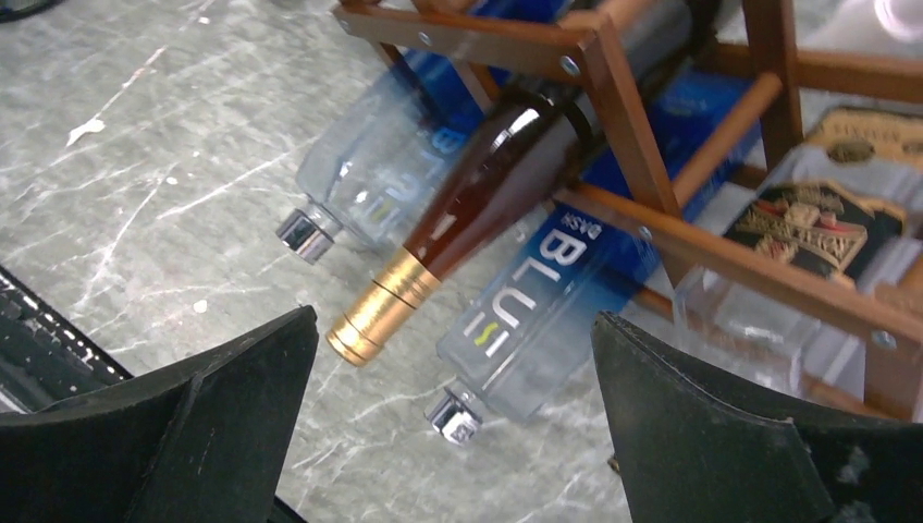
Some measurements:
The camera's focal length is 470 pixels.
| distance from fingertips to the wine rack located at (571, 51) | 10.7cm |
| fingertip approach distance the wine bottle located at (530, 149) | 11.4cm |
| the wine bottle located at (530, 149) offset left or right of the jaws | 3.6cm right |
